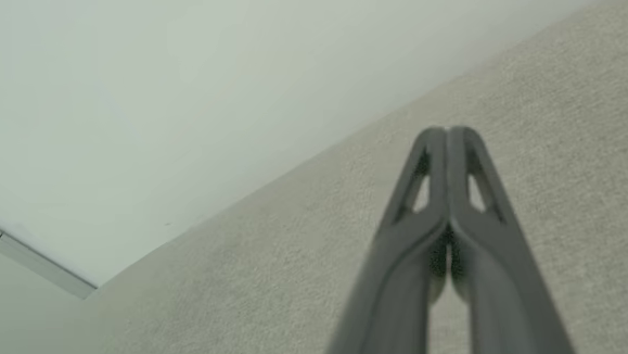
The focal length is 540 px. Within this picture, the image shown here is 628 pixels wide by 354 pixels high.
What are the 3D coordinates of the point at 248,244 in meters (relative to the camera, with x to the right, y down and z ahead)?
(-0.051, 0.055, 0.478)

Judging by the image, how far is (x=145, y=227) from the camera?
0.987 m

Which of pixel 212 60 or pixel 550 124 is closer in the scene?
pixel 550 124

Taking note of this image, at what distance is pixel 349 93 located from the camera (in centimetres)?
68.8

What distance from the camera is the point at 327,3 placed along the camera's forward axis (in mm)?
613

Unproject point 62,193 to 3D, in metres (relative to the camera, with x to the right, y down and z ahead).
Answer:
(-0.396, 0.022, 0.974)

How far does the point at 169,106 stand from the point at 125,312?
30.0 cm

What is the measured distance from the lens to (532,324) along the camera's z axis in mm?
62

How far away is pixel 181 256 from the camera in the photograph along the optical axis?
590mm

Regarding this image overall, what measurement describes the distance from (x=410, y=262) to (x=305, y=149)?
2.295ft

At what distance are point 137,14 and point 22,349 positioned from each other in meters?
0.653

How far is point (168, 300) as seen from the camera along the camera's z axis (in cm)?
51.9

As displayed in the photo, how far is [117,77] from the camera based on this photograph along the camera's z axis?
0.774 metres

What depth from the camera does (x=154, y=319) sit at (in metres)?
0.507

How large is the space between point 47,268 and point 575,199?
107.7 cm

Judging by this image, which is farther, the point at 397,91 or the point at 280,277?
the point at 397,91

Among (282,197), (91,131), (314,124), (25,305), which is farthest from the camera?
(25,305)

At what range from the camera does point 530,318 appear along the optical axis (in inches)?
2.45

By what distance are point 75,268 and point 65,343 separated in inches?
19.20

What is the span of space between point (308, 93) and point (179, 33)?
17.3cm

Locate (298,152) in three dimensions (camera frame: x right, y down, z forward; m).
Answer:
(-0.020, -0.036, 0.778)

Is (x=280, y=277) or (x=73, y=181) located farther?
(x=73, y=181)

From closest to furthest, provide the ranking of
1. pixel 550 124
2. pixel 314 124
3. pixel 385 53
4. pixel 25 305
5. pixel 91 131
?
1. pixel 550 124
2. pixel 385 53
3. pixel 314 124
4. pixel 91 131
5. pixel 25 305
